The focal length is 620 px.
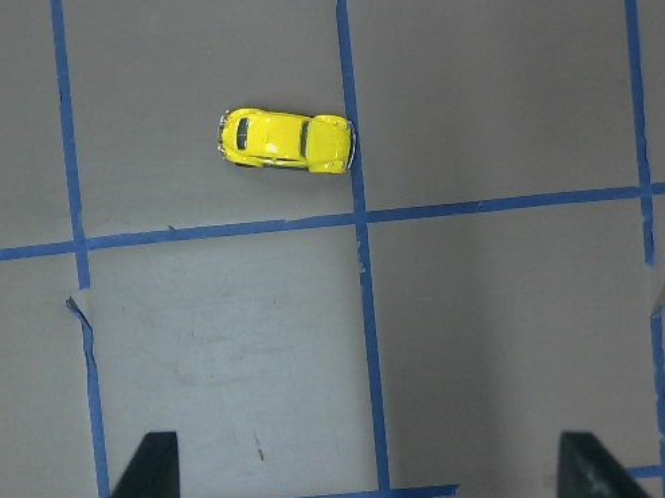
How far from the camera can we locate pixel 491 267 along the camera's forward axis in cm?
53.2

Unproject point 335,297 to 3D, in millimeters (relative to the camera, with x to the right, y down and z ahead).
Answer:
(2, 41, 533)

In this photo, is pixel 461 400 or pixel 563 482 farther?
pixel 461 400

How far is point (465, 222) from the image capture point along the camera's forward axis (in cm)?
52.9

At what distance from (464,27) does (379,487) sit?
0.40 meters

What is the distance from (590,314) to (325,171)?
0.26 meters

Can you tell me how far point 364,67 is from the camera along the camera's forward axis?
1.707 feet

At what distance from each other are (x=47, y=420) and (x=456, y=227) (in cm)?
38.8

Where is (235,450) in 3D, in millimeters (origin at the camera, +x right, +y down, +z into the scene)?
(-83, 173, 541)

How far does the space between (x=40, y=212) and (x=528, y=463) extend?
18.47 inches

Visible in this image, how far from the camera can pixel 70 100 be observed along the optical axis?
519 mm

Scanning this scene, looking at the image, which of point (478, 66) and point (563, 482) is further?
point (478, 66)

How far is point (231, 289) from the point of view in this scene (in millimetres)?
532

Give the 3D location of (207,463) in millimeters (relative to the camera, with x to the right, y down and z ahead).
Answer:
(-108, 185, 541)

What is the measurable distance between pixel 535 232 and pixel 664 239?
0.11m

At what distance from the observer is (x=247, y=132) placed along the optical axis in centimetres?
49.2

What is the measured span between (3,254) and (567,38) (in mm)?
513

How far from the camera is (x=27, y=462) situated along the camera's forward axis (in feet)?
1.77

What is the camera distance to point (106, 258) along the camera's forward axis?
0.53 m

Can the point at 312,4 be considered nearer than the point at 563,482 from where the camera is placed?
No

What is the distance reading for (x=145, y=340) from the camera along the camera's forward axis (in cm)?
53.4
